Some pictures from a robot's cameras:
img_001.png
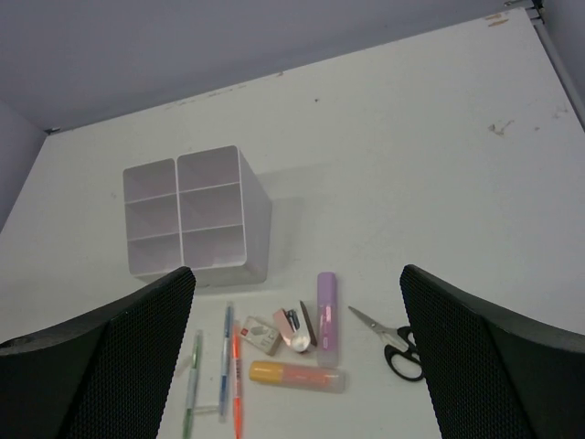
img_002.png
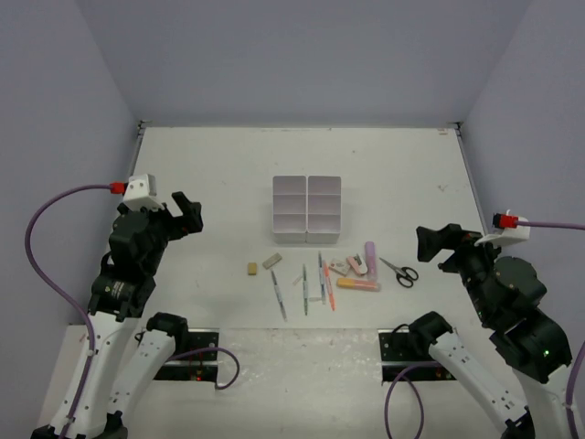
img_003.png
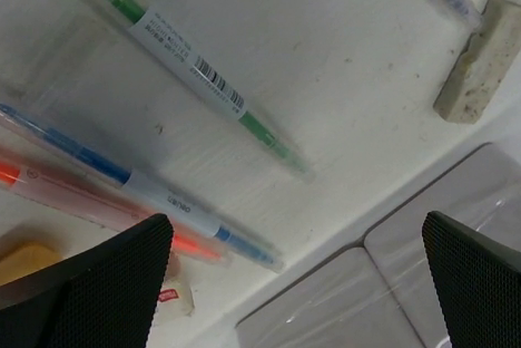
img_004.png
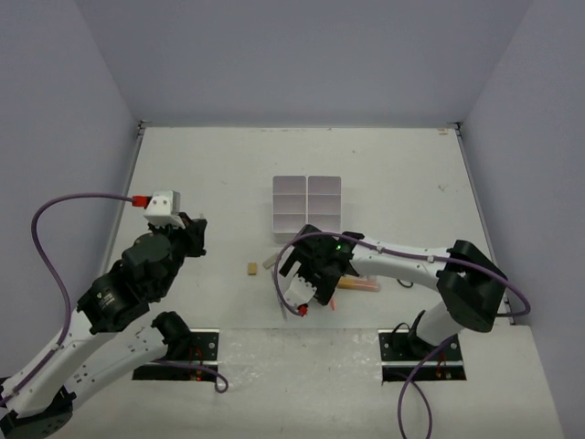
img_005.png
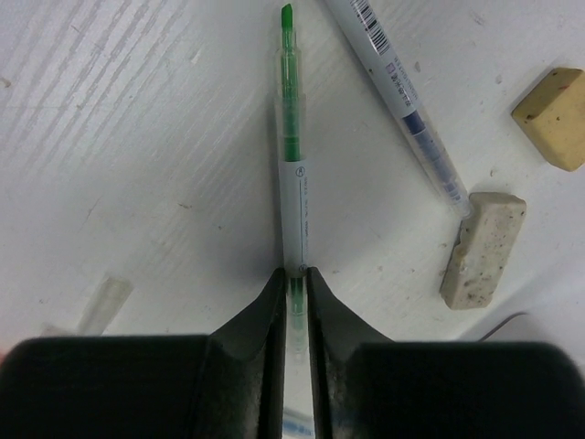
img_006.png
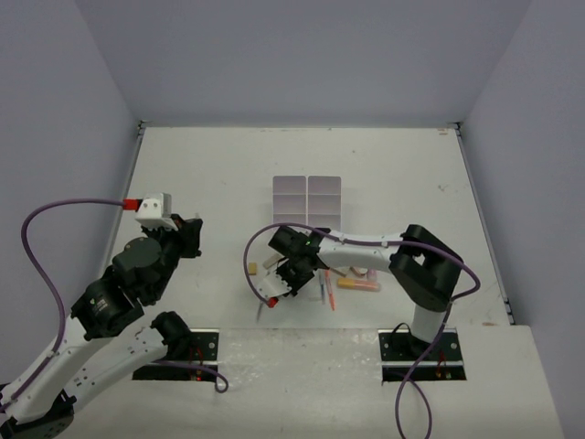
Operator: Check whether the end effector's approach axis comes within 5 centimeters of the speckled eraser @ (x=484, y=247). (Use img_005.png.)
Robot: No.
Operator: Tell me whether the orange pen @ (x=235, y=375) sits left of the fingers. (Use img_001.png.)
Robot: Yes.
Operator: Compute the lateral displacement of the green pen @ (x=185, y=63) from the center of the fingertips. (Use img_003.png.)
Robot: Left 3.6 centimeters.
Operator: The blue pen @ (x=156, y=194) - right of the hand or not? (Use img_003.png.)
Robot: No.
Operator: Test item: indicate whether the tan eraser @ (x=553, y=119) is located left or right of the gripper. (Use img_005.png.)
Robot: Right.
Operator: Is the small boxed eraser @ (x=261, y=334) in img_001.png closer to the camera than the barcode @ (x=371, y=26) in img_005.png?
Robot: No.
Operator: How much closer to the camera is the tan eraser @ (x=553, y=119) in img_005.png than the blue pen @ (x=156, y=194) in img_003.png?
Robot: 4.1 centimeters.
